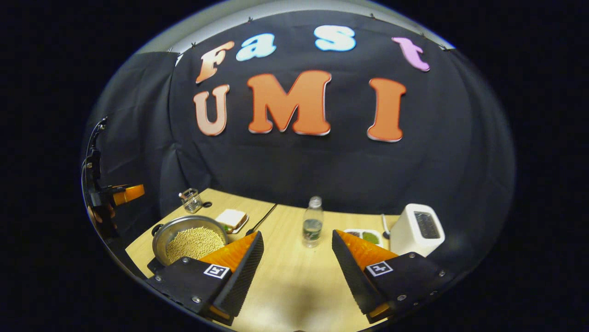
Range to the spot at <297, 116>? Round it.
~51 cm
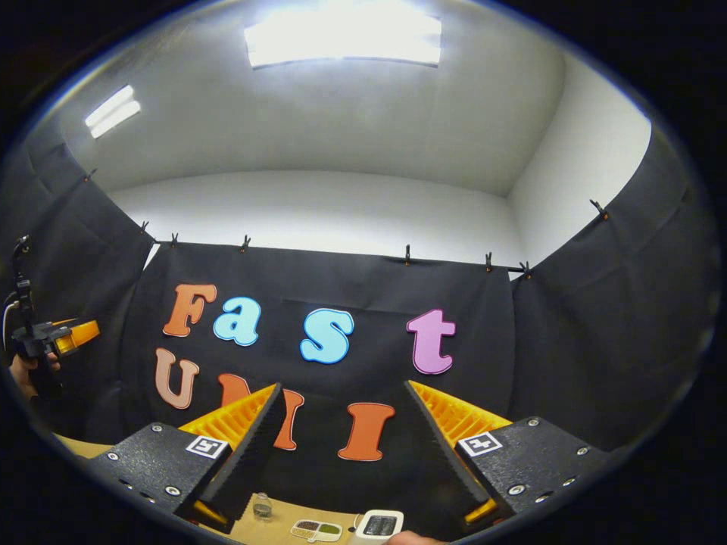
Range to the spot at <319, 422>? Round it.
~56 cm
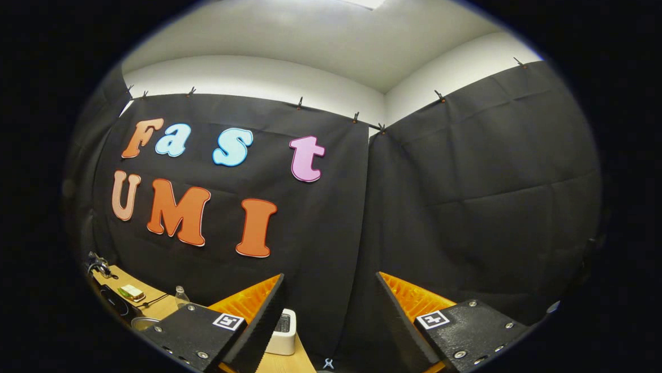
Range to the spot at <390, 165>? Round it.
~93 cm
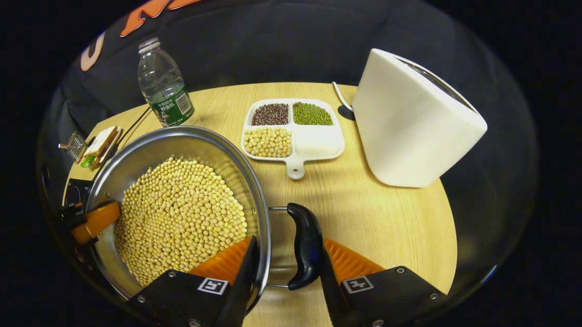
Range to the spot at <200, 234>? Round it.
~16 cm
